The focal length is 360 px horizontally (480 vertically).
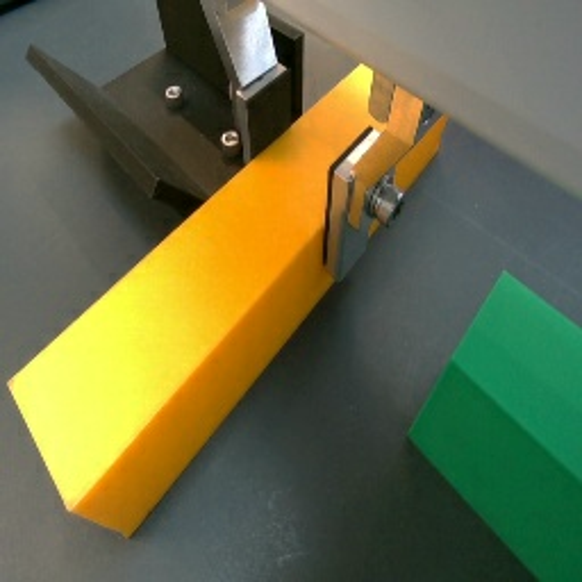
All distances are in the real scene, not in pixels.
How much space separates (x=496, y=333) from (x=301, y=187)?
0.237 feet

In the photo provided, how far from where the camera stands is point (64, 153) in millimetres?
204

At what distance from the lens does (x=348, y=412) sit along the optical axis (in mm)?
132

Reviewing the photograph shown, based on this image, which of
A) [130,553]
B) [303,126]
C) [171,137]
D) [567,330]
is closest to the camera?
[567,330]

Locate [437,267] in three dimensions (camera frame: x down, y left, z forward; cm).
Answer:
(-0.8, -6.9, 16.0)

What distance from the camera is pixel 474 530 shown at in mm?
113

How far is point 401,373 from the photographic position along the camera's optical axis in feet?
0.453

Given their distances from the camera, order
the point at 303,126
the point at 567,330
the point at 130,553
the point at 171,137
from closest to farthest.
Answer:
the point at 567,330 < the point at 130,553 < the point at 303,126 < the point at 171,137

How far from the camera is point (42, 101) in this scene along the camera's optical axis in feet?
0.748

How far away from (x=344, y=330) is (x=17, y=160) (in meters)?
0.199

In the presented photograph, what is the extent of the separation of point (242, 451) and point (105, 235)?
10.8 centimetres

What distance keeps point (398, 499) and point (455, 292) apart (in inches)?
2.87

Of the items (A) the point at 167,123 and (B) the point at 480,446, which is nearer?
(B) the point at 480,446

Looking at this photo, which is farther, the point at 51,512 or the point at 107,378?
the point at 51,512

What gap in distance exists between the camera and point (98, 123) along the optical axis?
0.154m

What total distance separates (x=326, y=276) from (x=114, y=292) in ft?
0.253

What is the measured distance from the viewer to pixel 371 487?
4.73 inches

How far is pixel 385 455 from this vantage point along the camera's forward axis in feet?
0.409

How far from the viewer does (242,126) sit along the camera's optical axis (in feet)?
0.441

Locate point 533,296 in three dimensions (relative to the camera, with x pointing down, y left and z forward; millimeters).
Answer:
(1, -69, 98)

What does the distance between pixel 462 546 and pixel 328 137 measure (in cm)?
11.8

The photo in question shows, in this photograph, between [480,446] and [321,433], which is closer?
[480,446]

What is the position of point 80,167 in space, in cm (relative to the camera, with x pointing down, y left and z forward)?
(-5.2, 11.5, 19.8)
